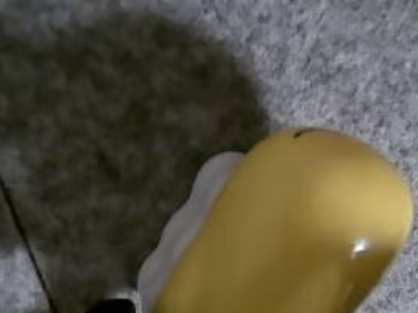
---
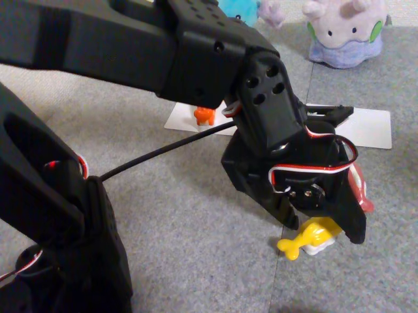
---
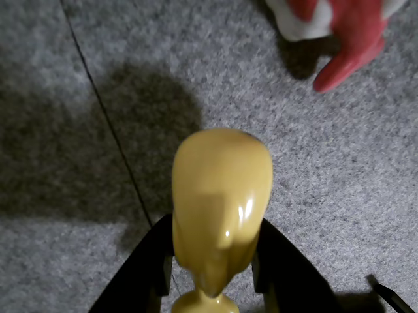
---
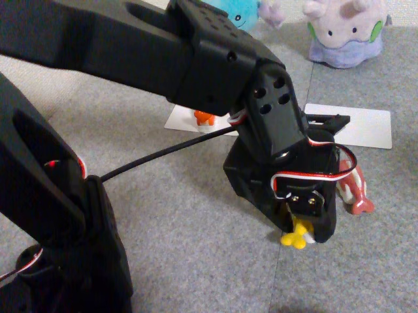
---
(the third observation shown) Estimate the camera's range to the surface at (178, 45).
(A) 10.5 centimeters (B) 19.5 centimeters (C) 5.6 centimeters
A
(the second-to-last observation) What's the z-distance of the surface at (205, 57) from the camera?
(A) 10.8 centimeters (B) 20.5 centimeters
A
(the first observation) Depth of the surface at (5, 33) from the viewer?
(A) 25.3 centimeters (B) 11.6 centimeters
B
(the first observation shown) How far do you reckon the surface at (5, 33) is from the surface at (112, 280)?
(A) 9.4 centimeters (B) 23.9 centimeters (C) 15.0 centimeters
A
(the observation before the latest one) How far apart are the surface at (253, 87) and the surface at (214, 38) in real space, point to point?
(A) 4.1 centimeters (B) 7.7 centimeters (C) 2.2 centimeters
A
